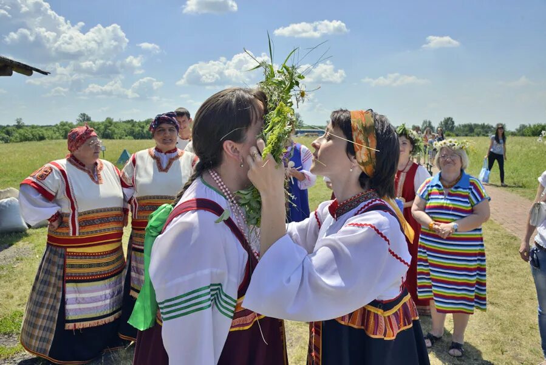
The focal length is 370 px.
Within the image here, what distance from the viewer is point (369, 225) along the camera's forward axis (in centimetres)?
159

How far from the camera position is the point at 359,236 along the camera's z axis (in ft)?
5.05

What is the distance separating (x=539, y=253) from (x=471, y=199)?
0.75 m

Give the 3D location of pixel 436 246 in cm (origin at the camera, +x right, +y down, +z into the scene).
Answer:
(173, 68, 386)

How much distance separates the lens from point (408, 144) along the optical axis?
462cm

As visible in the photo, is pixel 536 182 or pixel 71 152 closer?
pixel 71 152

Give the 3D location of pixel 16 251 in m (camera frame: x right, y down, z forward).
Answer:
(-5.00, 1.35, 7.12)

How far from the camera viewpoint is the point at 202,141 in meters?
1.65

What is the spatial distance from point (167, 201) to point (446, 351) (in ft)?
11.3

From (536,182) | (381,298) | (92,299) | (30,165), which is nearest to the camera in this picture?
(381,298)

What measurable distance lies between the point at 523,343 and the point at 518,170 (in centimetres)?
1534

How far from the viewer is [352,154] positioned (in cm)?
193

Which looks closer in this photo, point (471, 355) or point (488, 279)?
point (471, 355)

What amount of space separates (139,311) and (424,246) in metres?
3.23

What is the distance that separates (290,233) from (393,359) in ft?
2.80

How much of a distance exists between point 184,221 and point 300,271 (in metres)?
0.50

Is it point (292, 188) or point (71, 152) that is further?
point (292, 188)

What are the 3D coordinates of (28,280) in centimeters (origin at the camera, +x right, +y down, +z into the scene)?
(-384, 154, 574)

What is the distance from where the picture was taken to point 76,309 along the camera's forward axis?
3.60 metres

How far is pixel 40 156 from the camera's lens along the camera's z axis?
2731 cm

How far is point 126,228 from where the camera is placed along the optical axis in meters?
8.56

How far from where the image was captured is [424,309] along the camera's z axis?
471cm

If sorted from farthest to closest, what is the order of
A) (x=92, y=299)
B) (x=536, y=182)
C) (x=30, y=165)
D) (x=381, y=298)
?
(x=30, y=165) → (x=536, y=182) → (x=92, y=299) → (x=381, y=298)
